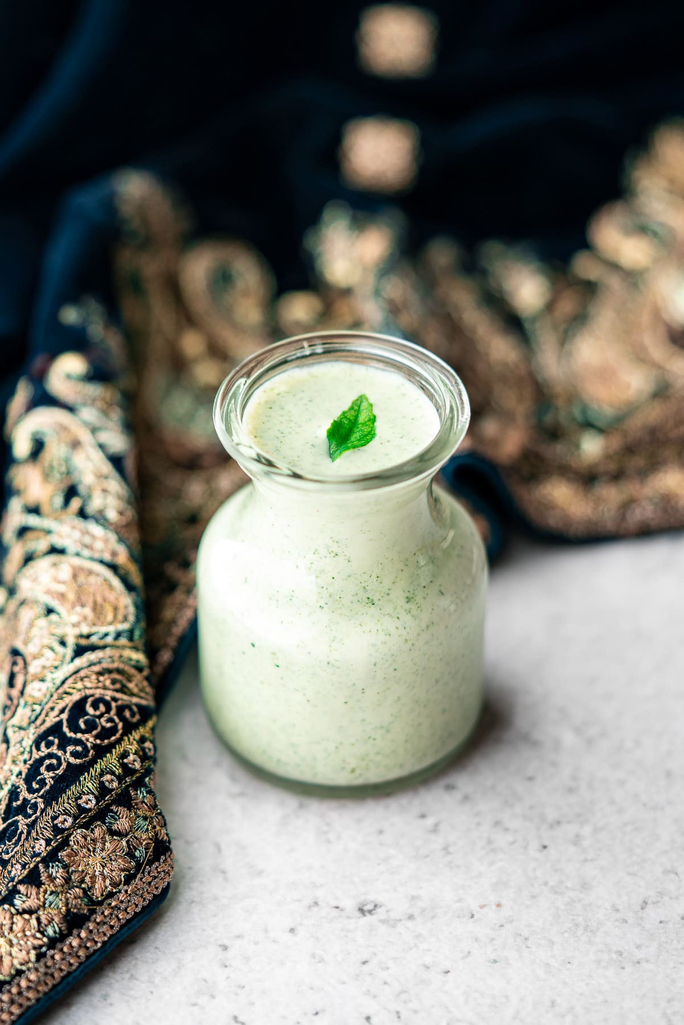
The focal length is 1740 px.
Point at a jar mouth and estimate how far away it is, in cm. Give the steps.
Location: (339, 352)
Endpoints: (213, 405), (467, 403)
Apparent size = √((467 - 213)² + (405 - 403)²) = 254 px
Actual size ≈ 6.6 cm
Depth = focal length × actual size / apparent size = 1740 × 6.6 / 254 = 45.2 cm
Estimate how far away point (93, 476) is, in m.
0.515
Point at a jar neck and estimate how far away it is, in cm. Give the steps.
Location: (349, 516)
Endpoints: (254, 512), (433, 520)
Apparent size = √((433 - 254)² + (520 - 512)²) = 179 px
Actual size ≈ 4.5 cm
Depth = focal length × actual size / apparent size = 1740 × 4.5 / 179 = 43.7 cm
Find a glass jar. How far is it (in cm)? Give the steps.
Location: (340, 598)
Endpoints: (340, 790), (344, 331)
Apparent size = √((344 - 340)² + (790 - 331)²) = 459 px
Actual size ≈ 11.8 cm
Depth = focal length × actual size / apparent size = 1740 × 11.8 / 459 = 44.7 cm
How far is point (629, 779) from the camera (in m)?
0.480
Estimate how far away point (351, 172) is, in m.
0.635
